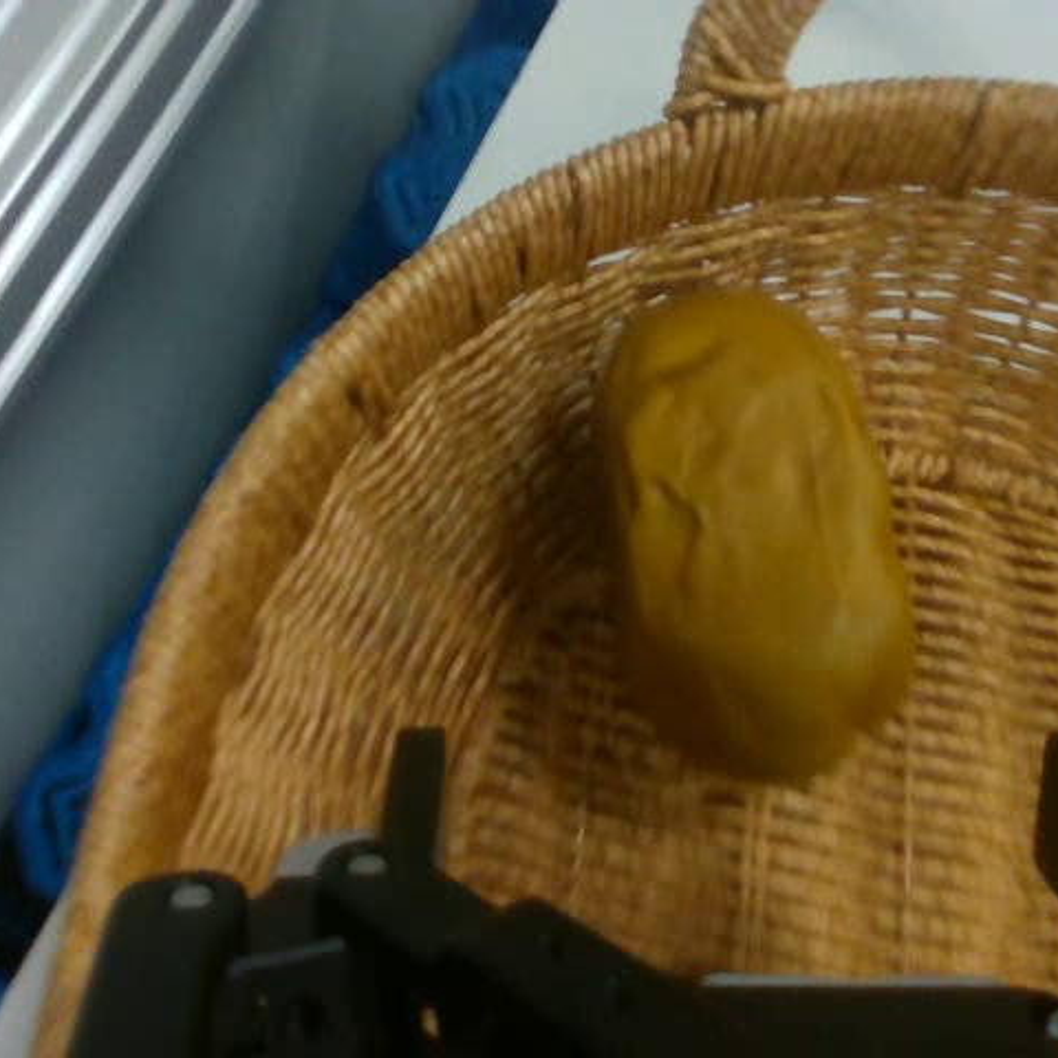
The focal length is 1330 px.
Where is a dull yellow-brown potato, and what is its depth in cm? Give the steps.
Position in the image: (763, 585)
Endpoints: (726, 293), (783, 779)
Apparent span = sqrt((783 - 726)**2 + (779 - 293)**2) = 489 px
True span ~ 8.9 cm
Distance = focal length * true span / apparent span = 1330 * 8.9 / 489 = 24.2 cm
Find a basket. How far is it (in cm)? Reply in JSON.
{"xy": [1003, 247], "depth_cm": 26.3}
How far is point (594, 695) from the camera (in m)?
0.27
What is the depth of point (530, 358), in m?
0.27
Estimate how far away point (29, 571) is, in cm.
52.7
